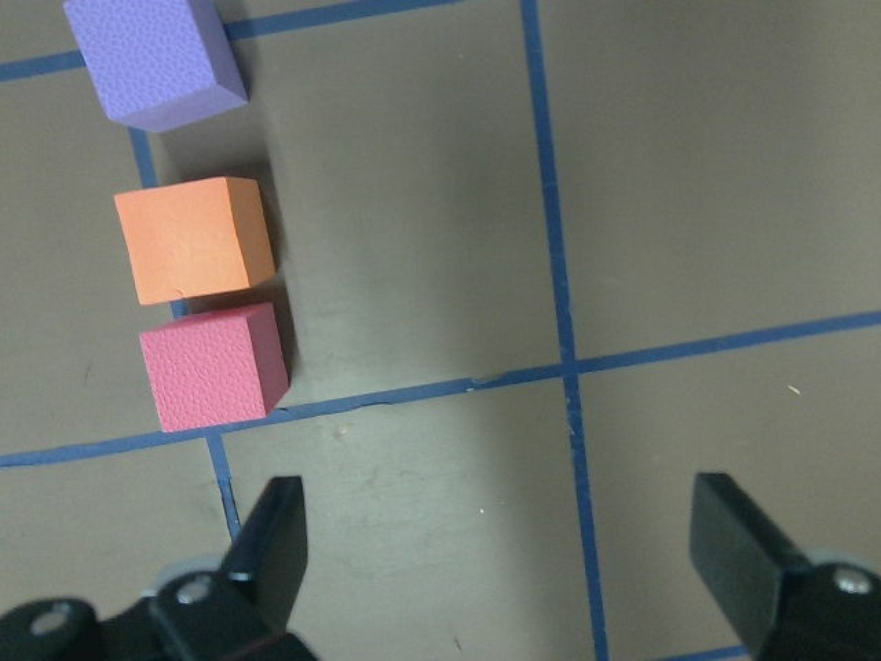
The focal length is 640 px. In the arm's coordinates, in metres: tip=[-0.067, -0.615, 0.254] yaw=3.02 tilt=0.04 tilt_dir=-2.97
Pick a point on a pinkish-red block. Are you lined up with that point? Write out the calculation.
Pinkish-red block: at (215, 364)
Going straight down, the gripper lands at: (463, 310)
Gap right in the picture ~ -0.140 m
Gap up in the picture ~ -0.017 m
Picture right, in the arm's axes = (cos(yaw), sin(yaw)) = (cos(3.02), sin(3.02)) = (-0.993, 0.121)
Picture up, in the arm's axes = (-sin(yaw), cos(yaw)) = (-0.121, -0.993)
Move = gap right * picture right + gap up * picture up = -0.140 * (-0.993, 0.121) + (-0.017) * (-0.121, -0.993) = (0.141, 0.000) m
New position = tip + move = (-0.067, -0.615) + (0.141, 0.000) = (0.074, -0.615) m
Distance to move = sqrt(0.141**2 + 0.000**2) = 0.141 m
Lined up (within 0.02 m)? 0.141 >= 0.02, so no
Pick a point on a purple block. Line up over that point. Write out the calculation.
Purple block: at (163, 72)
Going straight down, the gripper lands at: (463, 310)
Gap right in the picture ~ -0.149 m
Gap up in the picture ~ 0.135 m
Picture right, in the arm's axes = (cos(yaw), sin(yaw)) = (cos(3.02), sin(3.02)) = (-0.993, 0.121)
Picture up, in the arm's axes = (-sin(yaw), cos(yaw)) = (-0.121, -0.993)
Move = gap right * picture right + gap up * picture up = -0.149 * (-0.993, 0.121) + 0.135 * (-0.121, -0.993) = (0.132, -0.152) m
New position = tip + move = (-0.067, -0.615) + (0.132, -0.152) = (0.065, -0.767) m
Distance to move = sqrt(0.132**2 + (-0.152)**2) = 0.201 m
Lined up to begin with (within 0.02 m)? 0.201 >= 0.02, so no
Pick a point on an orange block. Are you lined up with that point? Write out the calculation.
Orange block: at (197, 240)
Going straight down, the gripper lands at: (463, 310)
Gap right in the picture ~ -0.143 m
Gap up in the picture ~ 0.051 m
Picture right, in the arm's axes = (cos(yaw), sin(yaw)) = (cos(3.02), sin(3.02)) = (-0.993, 0.121)
Picture up, in the arm's axes = (-sin(yaw), cos(yaw)) = (-0.121, -0.993)
Move = gap right * picture right + gap up * picture up = -0.143 * (-0.993, 0.121) + 0.051 * (-0.121, -0.993) = (0.136, -0.068) m
New position = tip + move = (-0.067, -0.615) + (0.136, -0.068) = (0.069, -0.683) m
Distance to move = sqrt(0.136**2 + (-0.068)**2) = 0.152 m
Lined up (within 0.02 m)? 0.152 >= 0.02, so no
